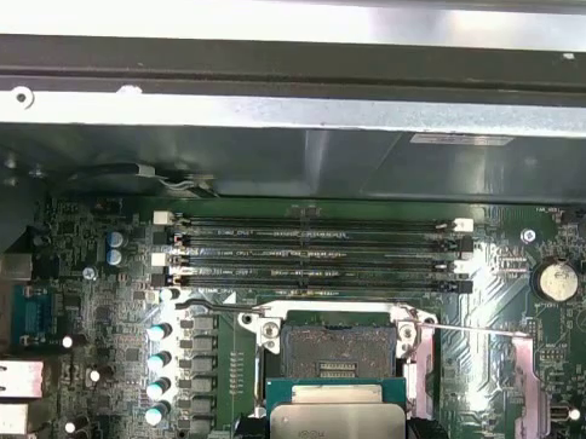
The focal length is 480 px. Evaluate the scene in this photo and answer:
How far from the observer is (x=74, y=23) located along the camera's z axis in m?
0.28

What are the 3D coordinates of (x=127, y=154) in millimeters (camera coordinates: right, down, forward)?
(-62, -24, 185)

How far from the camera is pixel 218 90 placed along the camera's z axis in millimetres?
105

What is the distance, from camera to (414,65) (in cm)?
10.4

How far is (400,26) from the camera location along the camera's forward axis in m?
0.29

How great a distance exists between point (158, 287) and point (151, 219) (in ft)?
0.13

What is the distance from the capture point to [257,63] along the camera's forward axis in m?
0.10

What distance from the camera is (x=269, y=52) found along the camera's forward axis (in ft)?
0.34

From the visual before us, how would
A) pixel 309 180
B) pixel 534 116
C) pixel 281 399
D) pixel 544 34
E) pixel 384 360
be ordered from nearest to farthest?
pixel 534 116 < pixel 281 399 < pixel 309 180 < pixel 384 360 < pixel 544 34

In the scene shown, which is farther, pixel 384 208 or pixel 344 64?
pixel 384 208

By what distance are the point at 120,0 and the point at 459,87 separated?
9.73 inches

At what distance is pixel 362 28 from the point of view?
0.29 metres

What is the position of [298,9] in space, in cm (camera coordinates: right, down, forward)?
(0.3, -12.2, 28.7)

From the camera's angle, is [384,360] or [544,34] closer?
[384,360]

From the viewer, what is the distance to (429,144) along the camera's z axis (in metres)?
0.15

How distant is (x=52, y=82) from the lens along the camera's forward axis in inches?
4.16

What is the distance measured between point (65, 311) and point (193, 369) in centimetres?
7.4

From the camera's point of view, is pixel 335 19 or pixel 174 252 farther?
pixel 335 19

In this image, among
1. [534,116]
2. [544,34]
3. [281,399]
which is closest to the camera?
[534,116]

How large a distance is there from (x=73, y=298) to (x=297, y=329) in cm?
11.8

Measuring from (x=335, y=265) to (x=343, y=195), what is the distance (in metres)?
0.04

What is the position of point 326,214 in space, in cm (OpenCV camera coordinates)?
(1.8, -0.2, 25.2)

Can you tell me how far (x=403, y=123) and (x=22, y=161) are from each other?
0.499ft
